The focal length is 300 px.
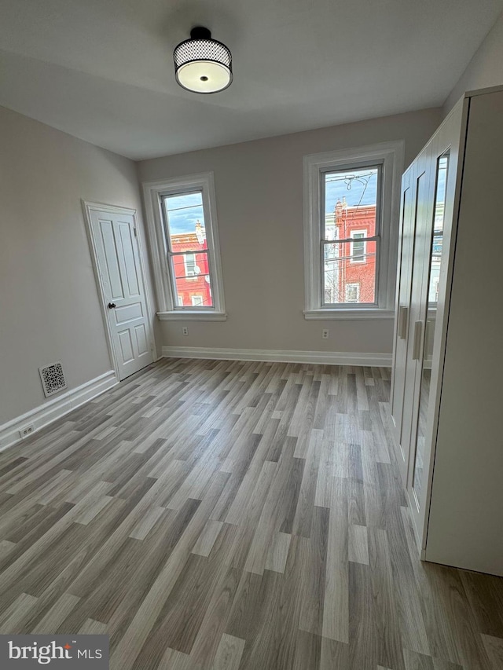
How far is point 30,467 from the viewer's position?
2.28 meters

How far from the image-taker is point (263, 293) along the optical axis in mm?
4008

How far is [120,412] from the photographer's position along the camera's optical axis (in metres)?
3.03

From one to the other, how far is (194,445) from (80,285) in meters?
2.20

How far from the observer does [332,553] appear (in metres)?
1.48

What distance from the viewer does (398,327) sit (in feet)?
6.77

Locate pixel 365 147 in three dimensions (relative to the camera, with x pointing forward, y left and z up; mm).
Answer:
(3273, -1255, 2062)

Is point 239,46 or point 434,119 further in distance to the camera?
point 434,119

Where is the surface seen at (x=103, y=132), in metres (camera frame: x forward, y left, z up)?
(3.09, 1.53, 2.10)

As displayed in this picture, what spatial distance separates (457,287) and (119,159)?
4.16 m

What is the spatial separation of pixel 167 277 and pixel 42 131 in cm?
207

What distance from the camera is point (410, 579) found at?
1.33m

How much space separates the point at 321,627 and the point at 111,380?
10.6ft

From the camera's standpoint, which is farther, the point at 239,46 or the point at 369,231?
the point at 369,231

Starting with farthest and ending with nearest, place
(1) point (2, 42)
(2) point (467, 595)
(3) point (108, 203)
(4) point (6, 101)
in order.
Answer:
(3) point (108, 203), (4) point (6, 101), (1) point (2, 42), (2) point (467, 595)

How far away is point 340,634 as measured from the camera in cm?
116

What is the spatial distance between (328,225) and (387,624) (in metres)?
3.53

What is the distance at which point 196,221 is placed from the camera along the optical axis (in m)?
4.14

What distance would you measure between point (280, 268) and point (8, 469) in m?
3.32

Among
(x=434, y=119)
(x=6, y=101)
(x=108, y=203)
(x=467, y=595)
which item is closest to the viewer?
(x=467, y=595)

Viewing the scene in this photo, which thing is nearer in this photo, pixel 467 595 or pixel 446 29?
pixel 467 595

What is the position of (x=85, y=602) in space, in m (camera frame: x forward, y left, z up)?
(1.32, 0.74, -1.19)

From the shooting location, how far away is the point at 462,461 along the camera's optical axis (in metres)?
1.25
